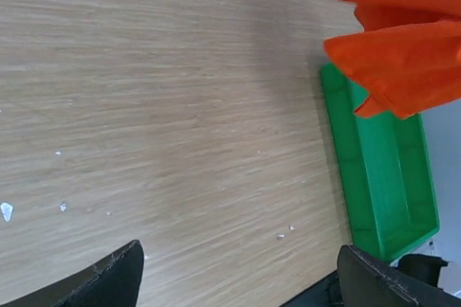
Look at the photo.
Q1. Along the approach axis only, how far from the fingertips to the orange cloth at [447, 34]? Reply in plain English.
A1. About 10.1 inches along the axis.

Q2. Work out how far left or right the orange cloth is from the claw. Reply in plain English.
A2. I'd say 7.5 inches right.

